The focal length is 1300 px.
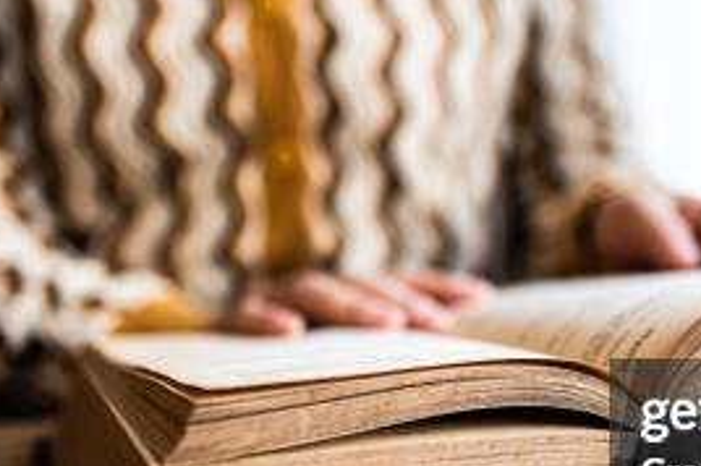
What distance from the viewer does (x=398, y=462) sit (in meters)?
0.39

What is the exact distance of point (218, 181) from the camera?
0.95 metres

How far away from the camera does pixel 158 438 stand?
1.30 feet

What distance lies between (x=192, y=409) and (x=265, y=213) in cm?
58

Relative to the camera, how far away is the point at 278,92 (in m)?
0.93

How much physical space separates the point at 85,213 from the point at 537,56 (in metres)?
0.38

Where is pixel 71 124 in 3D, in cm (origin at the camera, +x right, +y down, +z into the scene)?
(-20, -8, 95)

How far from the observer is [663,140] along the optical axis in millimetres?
1231

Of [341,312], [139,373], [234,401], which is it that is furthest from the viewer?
[341,312]

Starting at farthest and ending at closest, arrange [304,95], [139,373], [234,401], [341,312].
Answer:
[304,95], [341,312], [139,373], [234,401]

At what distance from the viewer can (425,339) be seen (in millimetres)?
501

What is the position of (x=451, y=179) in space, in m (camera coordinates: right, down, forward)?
(0.08, -0.04, 1.02)

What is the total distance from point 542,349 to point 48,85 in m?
0.56

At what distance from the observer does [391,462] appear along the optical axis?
39 cm

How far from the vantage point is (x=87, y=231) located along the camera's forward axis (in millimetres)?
985

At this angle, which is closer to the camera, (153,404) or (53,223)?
(153,404)

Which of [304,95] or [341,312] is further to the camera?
[304,95]

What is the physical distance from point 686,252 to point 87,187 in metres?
0.47

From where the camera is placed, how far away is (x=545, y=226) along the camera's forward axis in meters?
0.91

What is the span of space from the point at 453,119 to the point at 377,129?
0.23 ft

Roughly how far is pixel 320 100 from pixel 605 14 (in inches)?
10.4

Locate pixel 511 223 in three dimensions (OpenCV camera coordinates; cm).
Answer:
(14, -1, 110)
